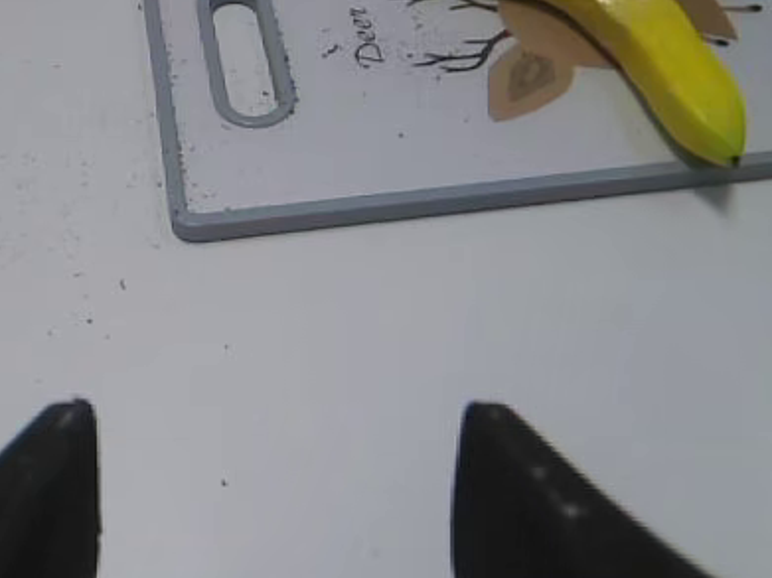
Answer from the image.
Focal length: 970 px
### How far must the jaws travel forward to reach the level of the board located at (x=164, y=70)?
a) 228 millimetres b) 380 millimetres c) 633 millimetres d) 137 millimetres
b

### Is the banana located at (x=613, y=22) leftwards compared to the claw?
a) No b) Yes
a

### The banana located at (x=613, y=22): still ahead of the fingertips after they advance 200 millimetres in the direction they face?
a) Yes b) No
a

